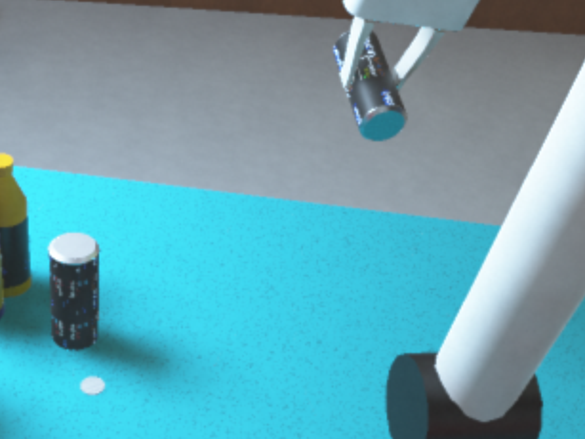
### For this image, is the can at (372, 90) less than 200 centimetres away from the camera? Reply YES or NO.
YES

### Range to pixel (385, 4)?
~83.1 centimetres

### Quick one: pixel (387, 73) nearer the lens than pixel (570, 312)? Reply YES or NO.
NO

### is pixel (416, 18) behind pixel (254, 247) depth-wise
Reply YES or NO.
NO

### Estimate the camera's range to pixel (511, 289).
~56.6 centimetres

